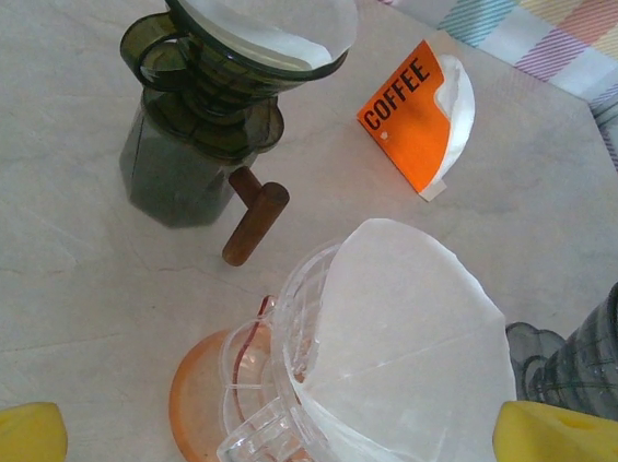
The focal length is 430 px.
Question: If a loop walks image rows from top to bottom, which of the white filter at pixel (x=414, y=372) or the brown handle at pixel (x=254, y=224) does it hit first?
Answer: The brown handle.

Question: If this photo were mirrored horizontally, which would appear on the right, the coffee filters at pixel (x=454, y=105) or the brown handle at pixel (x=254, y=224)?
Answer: The brown handle.

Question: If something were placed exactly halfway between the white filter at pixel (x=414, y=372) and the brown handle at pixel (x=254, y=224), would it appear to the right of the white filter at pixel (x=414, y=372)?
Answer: No.

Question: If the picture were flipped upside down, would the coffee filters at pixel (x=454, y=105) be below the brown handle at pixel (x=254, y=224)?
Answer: Yes.

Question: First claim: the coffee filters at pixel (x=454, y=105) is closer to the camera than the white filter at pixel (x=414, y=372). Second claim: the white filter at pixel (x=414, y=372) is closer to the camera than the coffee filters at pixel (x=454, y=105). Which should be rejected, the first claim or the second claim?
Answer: The first claim.

